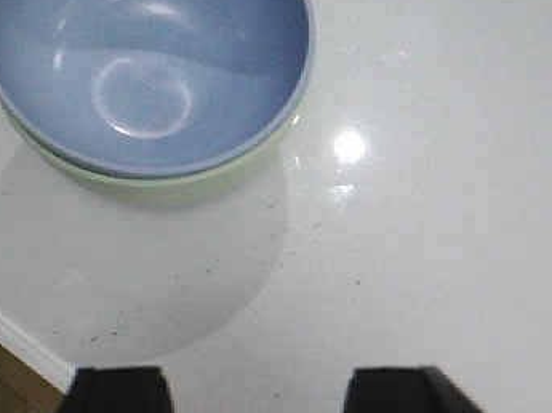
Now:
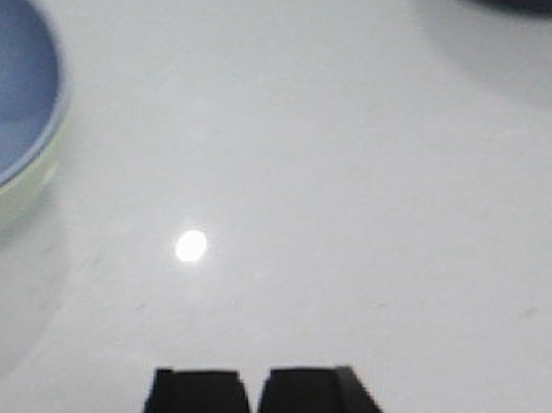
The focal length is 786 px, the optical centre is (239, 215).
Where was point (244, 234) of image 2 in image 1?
[467, 218]
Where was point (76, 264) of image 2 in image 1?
[295, 227]
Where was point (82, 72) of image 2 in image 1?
[314, 24]
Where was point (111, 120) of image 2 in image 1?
[339, 80]
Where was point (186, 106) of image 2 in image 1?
[418, 72]
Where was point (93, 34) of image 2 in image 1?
out of view
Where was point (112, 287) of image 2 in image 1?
[330, 255]
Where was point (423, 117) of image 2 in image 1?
out of view
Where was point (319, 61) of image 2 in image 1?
out of view
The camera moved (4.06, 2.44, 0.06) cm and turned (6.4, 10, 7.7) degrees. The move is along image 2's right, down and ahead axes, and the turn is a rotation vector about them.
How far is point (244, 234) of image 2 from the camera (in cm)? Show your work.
In image 1: (467, 218)
Lens distortion: small
Corrected for the turn = (467, 218) rotated by (-6.4, -10, -7.7) degrees = (329, 284)
Parallax in x = 329 − 244 = 85 px
Pixels from centre = 329 − 239 = 90 px
Depth = (focal length × move right − pixels from centre × move ahead) / parallax = (786 × 4.06 − 90 × 0.06) / 85 = (3191.16 − 5.4) / 85 = 3185.76 / 85 = 37.5 cm
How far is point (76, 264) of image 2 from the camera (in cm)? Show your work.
In image 1: (295, 227)
Lens distortion: small
Corrected for the turn = (295, 227) rotated by (-6.4, -10, -7.7) degrees = (165, 317)
Parallax in x = 165 − 76 = 89 px
Pixels from centre = 165 − 239 = -74 px
Depth = (focal length × move right − pixels from centre × move ahead) / parallax = (786 × 4.06 − (-74) × 0.06) / 89 = (3191.16 − (-4.44)) / 89 = 3195.6 / 89 = 35.9 cm
